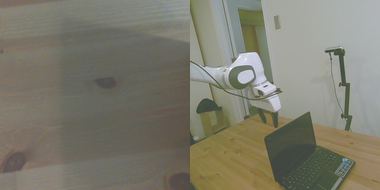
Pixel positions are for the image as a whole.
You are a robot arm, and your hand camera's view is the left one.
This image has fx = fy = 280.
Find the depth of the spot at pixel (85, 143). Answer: ~12.5 inches
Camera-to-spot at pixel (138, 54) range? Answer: ~13.6 inches
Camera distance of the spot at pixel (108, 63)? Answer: ~13.4 inches
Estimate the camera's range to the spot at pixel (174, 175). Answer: ~12.5 inches
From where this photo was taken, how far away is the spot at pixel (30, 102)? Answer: ~12.8 inches
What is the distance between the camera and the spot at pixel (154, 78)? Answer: ~13.4 inches
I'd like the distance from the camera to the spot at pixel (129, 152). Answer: ~12.6 inches
